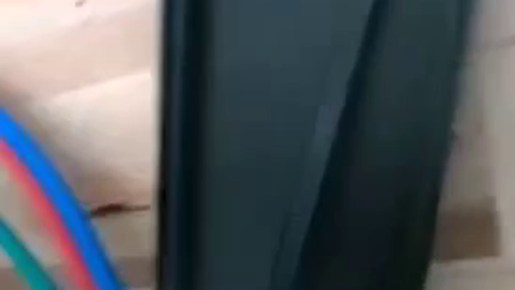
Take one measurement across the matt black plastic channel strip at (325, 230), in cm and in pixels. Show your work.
Physical size ≈ 5.2 cm
Endpoints: (159, 224), (432, 234)
Size in the image = √((432 - 159)² + (234 - 224)²) = 273 px
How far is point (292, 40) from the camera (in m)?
0.105
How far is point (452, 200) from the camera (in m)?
0.102
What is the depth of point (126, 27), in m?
0.118
